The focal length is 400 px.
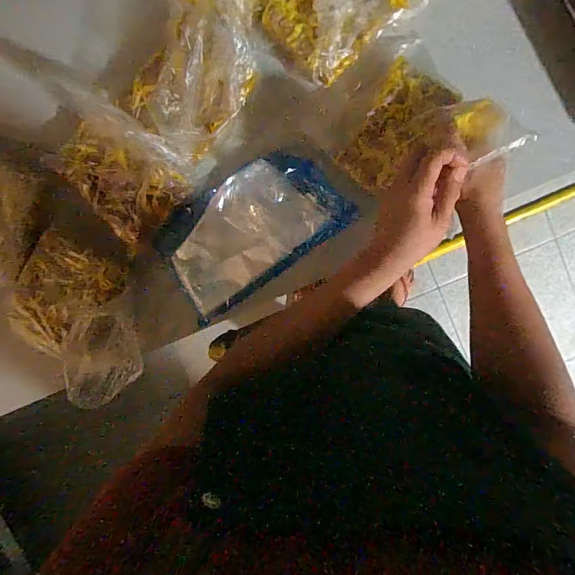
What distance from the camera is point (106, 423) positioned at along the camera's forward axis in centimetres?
54.0

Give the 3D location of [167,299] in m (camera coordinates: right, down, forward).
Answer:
(-0.160, 0.016, 0.539)

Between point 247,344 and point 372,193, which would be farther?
point 372,193

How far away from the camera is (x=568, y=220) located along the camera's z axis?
1.249m

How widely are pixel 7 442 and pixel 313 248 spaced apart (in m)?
0.478

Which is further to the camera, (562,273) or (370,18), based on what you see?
(562,273)

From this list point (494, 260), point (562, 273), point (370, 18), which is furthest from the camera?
point (562, 273)

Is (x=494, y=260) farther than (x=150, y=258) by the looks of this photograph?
No

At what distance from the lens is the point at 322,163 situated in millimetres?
499

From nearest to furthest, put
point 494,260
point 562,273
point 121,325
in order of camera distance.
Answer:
1. point 494,260
2. point 121,325
3. point 562,273

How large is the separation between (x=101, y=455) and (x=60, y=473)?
56mm

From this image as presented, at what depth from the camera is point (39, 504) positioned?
51.2 cm

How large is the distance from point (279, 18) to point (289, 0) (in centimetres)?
2.1

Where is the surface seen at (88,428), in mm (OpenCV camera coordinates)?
(-265, 188, 538)

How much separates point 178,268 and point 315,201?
199 millimetres

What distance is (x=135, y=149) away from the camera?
47.7 centimetres

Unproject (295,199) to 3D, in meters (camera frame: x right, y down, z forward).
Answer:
(0.010, -0.111, 0.512)

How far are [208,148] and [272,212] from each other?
0.363ft

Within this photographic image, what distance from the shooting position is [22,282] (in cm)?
52.6

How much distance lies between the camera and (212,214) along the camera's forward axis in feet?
1.719

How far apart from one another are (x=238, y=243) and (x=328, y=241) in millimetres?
117

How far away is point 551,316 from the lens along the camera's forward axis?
1.330 meters

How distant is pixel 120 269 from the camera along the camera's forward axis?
1.700ft
